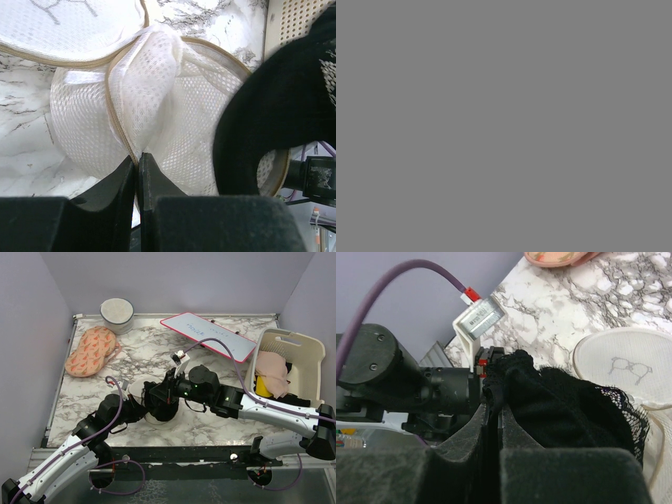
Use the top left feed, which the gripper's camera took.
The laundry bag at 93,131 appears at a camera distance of 15.9cm.
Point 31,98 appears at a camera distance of 19.1cm.
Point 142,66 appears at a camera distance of 13.4cm.
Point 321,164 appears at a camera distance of 43.7cm.
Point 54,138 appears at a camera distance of 20.6cm.
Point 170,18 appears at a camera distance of 30.6cm.
